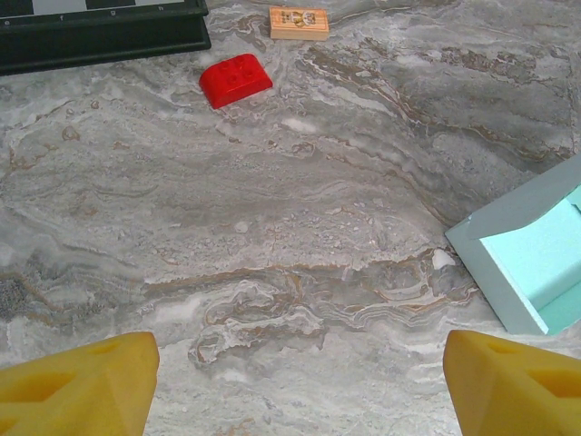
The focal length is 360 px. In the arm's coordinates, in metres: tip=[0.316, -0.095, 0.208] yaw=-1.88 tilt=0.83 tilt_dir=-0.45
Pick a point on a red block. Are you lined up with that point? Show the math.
Red block: at (237, 77)
Going straight down, the gripper lands at: (262, 354)
Gap right in the image ≈ -0.032 m
Gap up in the image ≈ 0.236 m
Image right, in the arm's axes = (cos(yaw), sin(yaw)) = (cos(-1.88), sin(-1.88)) = (-0.304, -0.953)
Image up, in the arm's axes = (-sin(yaw), cos(yaw)) = (0.953, -0.304)
Move = gap right · image right + gap up · image up = -0.032 · (-0.304, -0.953) + 0.236 · (0.953, -0.304) = (0.235, -0.041) m
Goal = tip + move = (0.316, -0.095) + (0.235, -0.041) = (0.551, -0.136) m
Distance to move = √(0.235² + (-0.041)²) = 0.239 m
Lined up (within 0.02 m)? 0.239 ≥ 0.02, so no
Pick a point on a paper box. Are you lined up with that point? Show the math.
Paper box: at (517, 244)
Going straight down, the gripper lands at: (262, 354)
Gap right in the image ≈ 0.236 m
Gap up in the image ≈ 0.097 m
Image right, in the arm's axes = (cos(yaw), sin(yaw)) = (cos(-1.88), sin(-1.88)) = (-0.304, -0.953)
Image up, in the arm's axes = (-sin(yaw), cos(yaw)) = (0.953, -0.304)
Move = gap right · image right + gap up · image up = 0.236 · (-0.304, -0.953) + 0.097 · (0.953, -0.304) = (0.021, -0.254) m
Goal = tip + move = (0.316, -0.095) + (0.021, -0.254) = (0.337, -0.349) m
Distance to move = √(0.021² + (-0.254)²) = 0.255 m
Lined up (within 0.02 m)? 0.255 ≥ 0.02, so no
